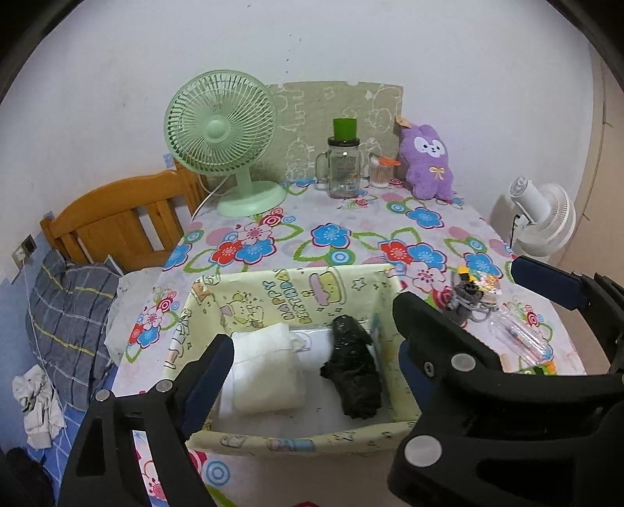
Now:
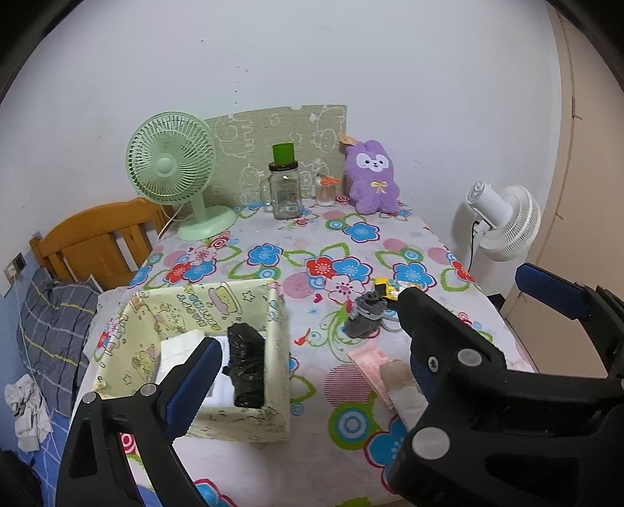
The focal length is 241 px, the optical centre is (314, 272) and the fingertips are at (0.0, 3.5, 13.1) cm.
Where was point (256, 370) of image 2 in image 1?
[366, 370]
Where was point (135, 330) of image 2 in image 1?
[198, 328]
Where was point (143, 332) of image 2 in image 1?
[208, 330]
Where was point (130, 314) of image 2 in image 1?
[193, 307]
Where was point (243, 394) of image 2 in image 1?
[358, 400]
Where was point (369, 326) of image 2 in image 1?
[463, 316]
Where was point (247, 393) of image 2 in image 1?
[362, 400]
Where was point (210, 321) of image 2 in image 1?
[300, 313]
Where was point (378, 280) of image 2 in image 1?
[460, 269]
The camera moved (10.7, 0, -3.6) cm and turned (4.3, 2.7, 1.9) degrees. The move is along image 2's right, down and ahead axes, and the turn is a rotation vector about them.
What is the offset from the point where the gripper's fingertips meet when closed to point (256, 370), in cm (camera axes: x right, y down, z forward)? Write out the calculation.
Same point in image 1: (366, 370)
Lens distortion: too large to triangulate
Depth: about 23.9 cm
Right of the camera: about -6.3 cm
Down from the camera: about 10.5 cm
Offset = (right, down, depth) - fingertips = (-6.3, 10.5, 23.9) - (0.0, 3.5, 13.1) = (-6.3, 7.0, 10.8) cm
Would closing now pinch that exact spot? no
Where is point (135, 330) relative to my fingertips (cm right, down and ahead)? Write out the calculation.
Same point in image 1: (198, 328)
Lens distortion: too large to triangulate
Depth: about 23.2 cm
Right of the camera: about -22.4 cm
Down from the camera: about 7.2 cm
Offset = (right, down, depth) - fingertips = (-22.4, 7.2, 23.2) - (0.0, 3.5, 13.1) = (-22.4, 3.7, 10.1) cm
Would closing now pinch that exact spot? no
